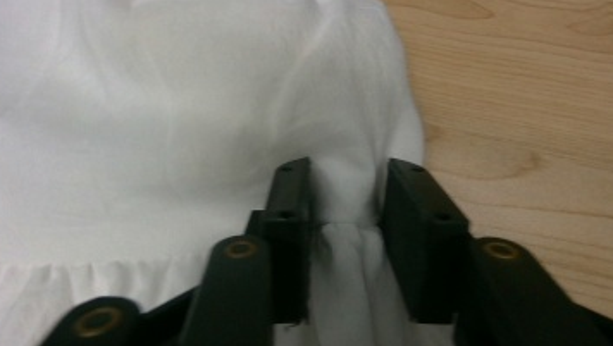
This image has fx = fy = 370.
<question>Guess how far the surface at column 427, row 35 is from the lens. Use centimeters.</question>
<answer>about 14.5 cm</answer>
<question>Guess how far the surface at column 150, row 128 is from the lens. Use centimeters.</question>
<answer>about 11.6 cm</answer>
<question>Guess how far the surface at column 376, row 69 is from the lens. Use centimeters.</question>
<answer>about 13.1 cm</answer>
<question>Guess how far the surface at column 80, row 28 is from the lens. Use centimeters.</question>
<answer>about 13.9 cm</answer>
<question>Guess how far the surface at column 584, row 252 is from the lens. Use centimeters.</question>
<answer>about 11.4 cm</answer>
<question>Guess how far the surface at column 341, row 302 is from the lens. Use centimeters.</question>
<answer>about 8.9 cm</answer>
